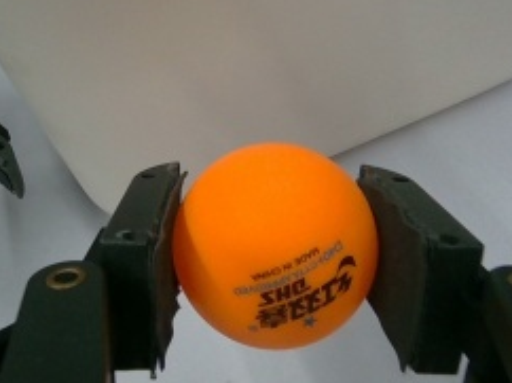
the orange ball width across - 3.3 centimeters
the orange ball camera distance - 6.5 centimeters
